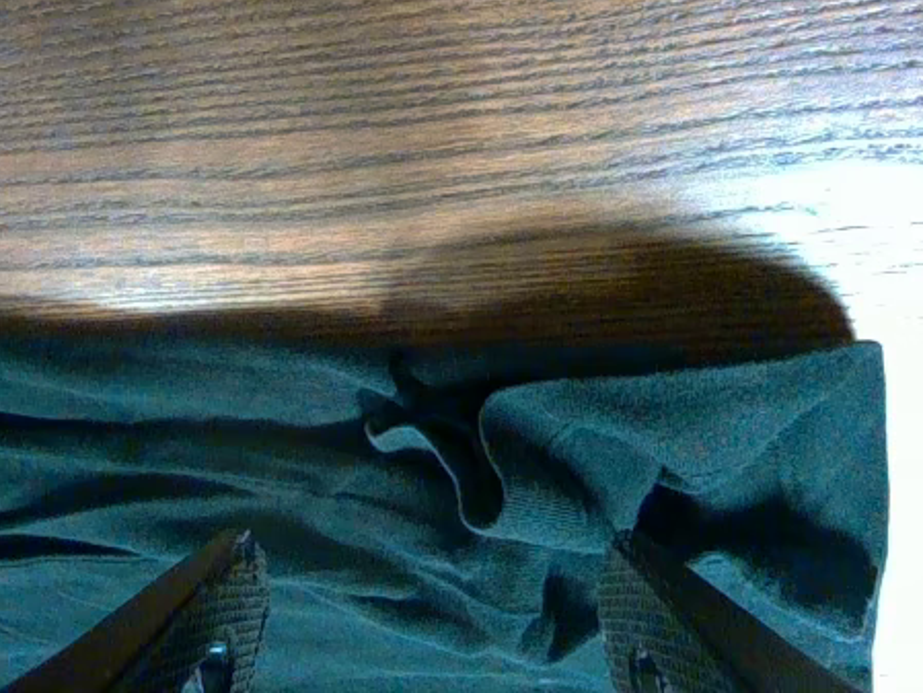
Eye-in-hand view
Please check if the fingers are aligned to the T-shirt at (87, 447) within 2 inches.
no

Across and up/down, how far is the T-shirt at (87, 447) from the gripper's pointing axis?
0.090 metres left and 0.031 metres down

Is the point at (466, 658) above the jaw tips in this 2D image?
no

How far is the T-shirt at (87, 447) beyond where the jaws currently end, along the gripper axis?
about 0.072 metres

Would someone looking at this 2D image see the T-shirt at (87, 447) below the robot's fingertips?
no

